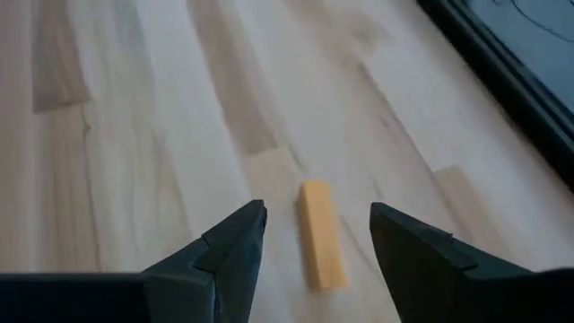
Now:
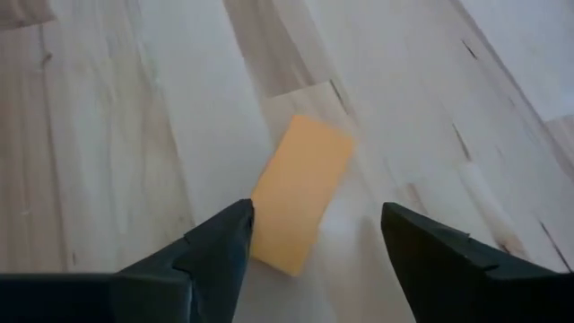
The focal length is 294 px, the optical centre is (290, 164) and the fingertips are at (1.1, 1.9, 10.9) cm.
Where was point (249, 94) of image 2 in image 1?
[231, 154]
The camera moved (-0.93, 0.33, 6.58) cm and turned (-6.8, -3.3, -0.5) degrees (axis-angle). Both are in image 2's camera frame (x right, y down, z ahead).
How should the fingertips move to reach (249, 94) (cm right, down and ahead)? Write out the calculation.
Match in image 1: (231, 154)
Lens distortion: small
With the camera's turn undone = (231, 154) rotated by (6.8, 3.3, 0.5) degrees = (248, 119)
Parallax in y = 119 - 94 = 25 px
Pixels from centre = 119 - 164 = -45 px
Depth = (focal length * move down - pixels from centre * move ahead) / parallax = (294 * 0.33 - (-45) * 6.58) / 25 = (97.02 - (-296.1)) / 25 = 393.12 / 25 = 15.7 cm
Right of the camera = (x - centre x) * depth / focal length = (249 - 290) * 15.7 / 294 = -2.2 cm
Down from the camera = (y - centre y) * depth / focal length = (94 - 164) * 15.7 / 294 = -3.7 cm
From the fingertips = (right, down, depth) - fingertips = (-2.2, -3.7, 15.7) - (1.1, 1.9, 10.9) = (-3.3, -5.6, 4.8) cm
Between the fingers? no
